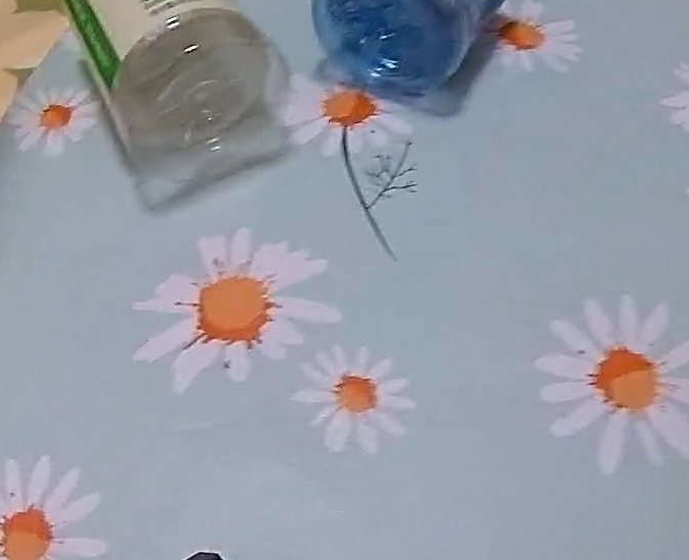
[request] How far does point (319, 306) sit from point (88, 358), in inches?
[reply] The distance is about 3.1 inches.
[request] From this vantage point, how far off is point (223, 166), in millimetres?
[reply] Its depth is about 285 millimetres.
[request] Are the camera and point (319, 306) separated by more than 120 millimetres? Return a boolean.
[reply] true
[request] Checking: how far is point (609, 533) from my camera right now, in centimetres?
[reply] Around 20.3 centimetres.
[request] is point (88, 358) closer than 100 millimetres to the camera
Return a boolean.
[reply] false
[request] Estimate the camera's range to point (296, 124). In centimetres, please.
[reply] Somewhere near 29.8 centimetres.
